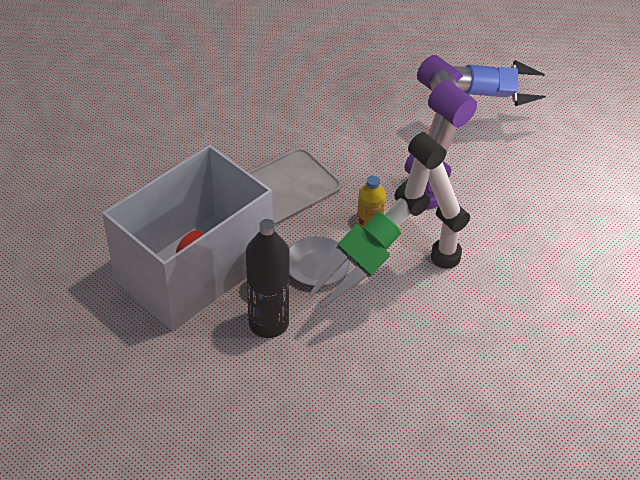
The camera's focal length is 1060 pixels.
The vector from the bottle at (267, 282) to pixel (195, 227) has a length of 0.4 metres.
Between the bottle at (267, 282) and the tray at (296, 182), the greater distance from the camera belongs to the tray.
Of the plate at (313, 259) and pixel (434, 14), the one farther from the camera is pixel (434, 14).
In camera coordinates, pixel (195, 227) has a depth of 2.5 metres.
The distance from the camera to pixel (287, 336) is 2.3 metres.
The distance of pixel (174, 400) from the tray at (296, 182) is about 0.7 metres.
